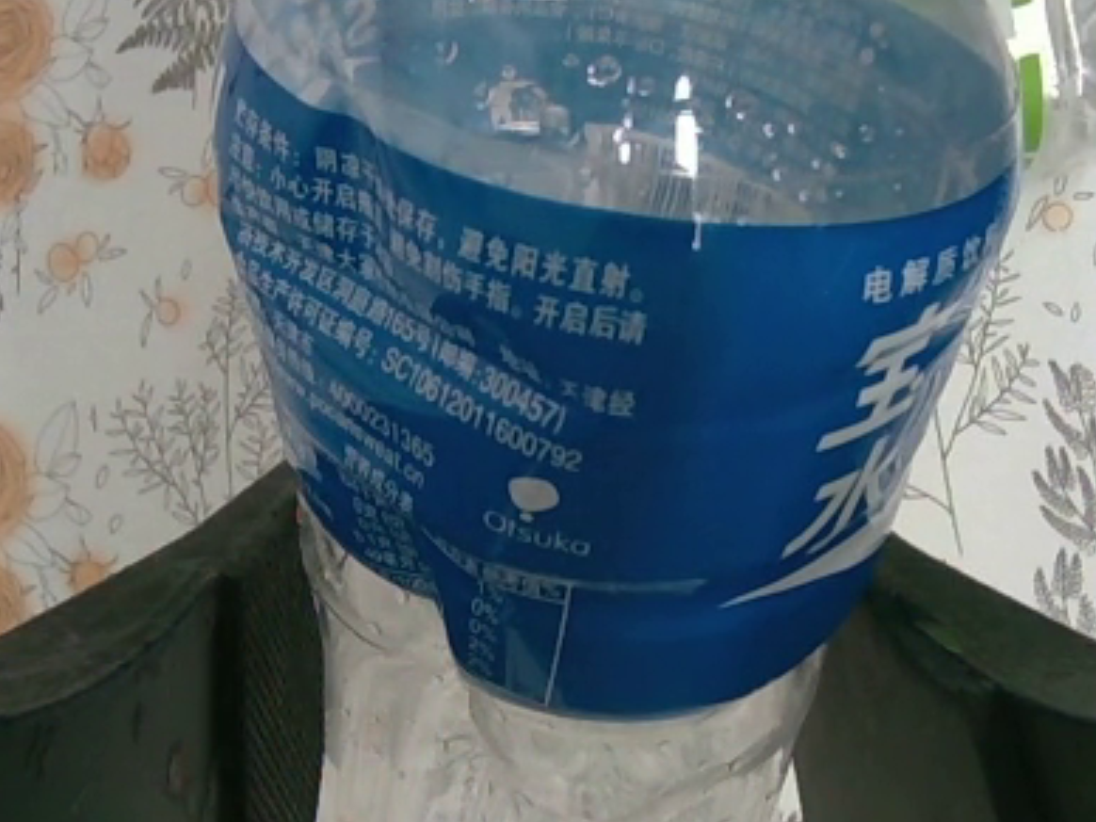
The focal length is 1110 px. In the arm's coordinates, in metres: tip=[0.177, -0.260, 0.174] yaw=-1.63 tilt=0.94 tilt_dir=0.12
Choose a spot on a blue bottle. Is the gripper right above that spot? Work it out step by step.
Blue bottle: pixel (617, 312)
Where the gripper would land: (555, 477)
Error right in the picture ≈ 0.024 m
Error up in the picture ≈ 0.016 m
Picture right, in the arm's axes = (cos(yaw), sin(yaw)) = (cos(-1.63), sin(-1.63)) = (-0.059, -0.998)
Picture up, in the arm's axes = (-sin(yaw), cos(yaw)) = (0.998, -0.059)
Move = error right × picture right + error up × picture up = 0.024 × (-0.059, -0.998) + 0.016 × (0.998, -0.059) = (0.015, -0.025) m
Target = tip + move = (0.177, -0.260) + (0.015, -0.025) = (0.192, -0.285) m
Distance to move = √(0.015² + (-0.025)²) = 0.029 m
Lined up (within 0.02 m)? 0.029 ≥ 0.02, so no
